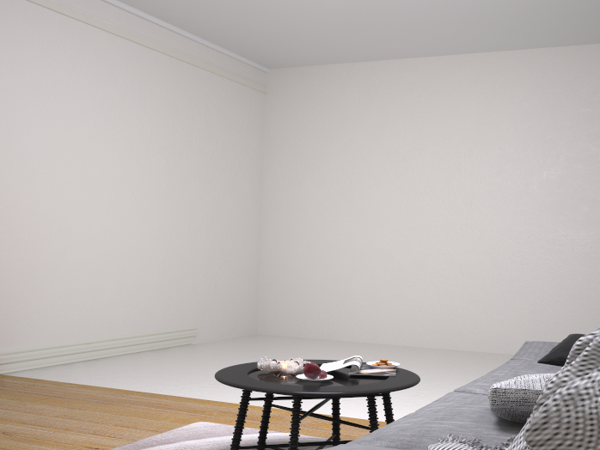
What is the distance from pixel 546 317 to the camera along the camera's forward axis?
7.62 meters

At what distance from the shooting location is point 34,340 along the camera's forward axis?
20.8 feet

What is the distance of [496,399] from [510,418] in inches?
5.7

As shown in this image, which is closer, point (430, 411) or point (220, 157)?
point (430, 411)

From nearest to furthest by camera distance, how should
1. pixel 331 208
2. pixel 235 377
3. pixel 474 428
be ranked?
pixel 474 428
pixel 235 377
pixel 331 208

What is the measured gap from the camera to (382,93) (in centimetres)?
863

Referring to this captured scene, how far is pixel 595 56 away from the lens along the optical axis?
750 cm

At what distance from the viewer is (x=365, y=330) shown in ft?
28.2

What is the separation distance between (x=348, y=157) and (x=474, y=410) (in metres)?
6.29

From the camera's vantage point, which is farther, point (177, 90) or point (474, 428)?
point (177, 90)

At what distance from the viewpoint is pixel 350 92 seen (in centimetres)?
882

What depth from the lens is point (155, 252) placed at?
762cm

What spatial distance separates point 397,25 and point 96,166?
3074 millimetres

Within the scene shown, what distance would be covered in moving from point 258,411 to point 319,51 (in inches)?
189

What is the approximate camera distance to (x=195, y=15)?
7381mm

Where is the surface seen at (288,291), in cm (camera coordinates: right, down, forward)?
(-13, 79, 909)

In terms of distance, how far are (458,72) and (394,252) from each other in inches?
82.4

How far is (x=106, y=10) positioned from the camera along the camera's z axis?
701 centimetres

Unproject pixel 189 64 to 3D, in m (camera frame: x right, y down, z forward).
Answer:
(-1.13, -1.65, 8.06)

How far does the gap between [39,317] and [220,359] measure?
1617 millimetres

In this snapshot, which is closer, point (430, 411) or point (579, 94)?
point (430, 411)

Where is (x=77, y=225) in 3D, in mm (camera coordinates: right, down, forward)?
(-1885, 6, 6733)

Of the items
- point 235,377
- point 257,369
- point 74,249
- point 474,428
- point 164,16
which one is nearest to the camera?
point 474,428
